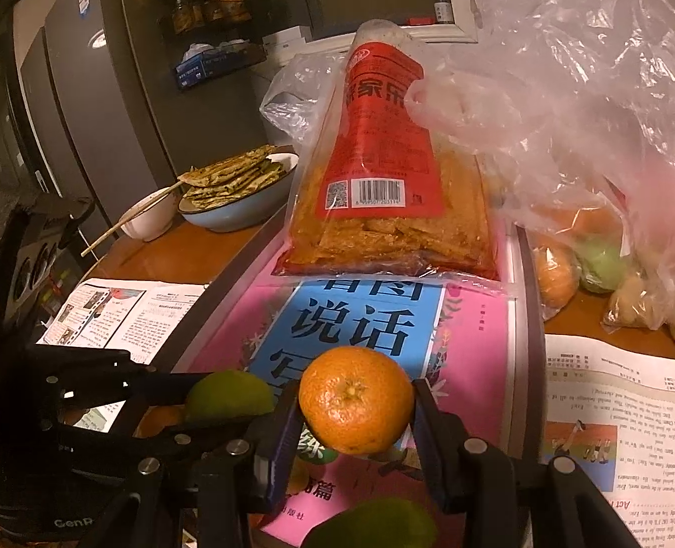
Prompt: Of the spot at pixel 538,102 and the spot at pixel 467,291, which one is farther from the camera? Reply in plain English.
Response: The spot at pixel 467,291 is further.

Prompt: Is the spot at pixel 481,430 or is the spot at pixel 320,212 the farther one from the camera? Reply in plain English.
Response: The spot at pixel 320,212 is further away.

Prompt: How far off is the spot at pixel 518,383 from whoever took this picture (centimeters)? No need to be exact. Reply in plain English.
Response: Depth: 14 cm.

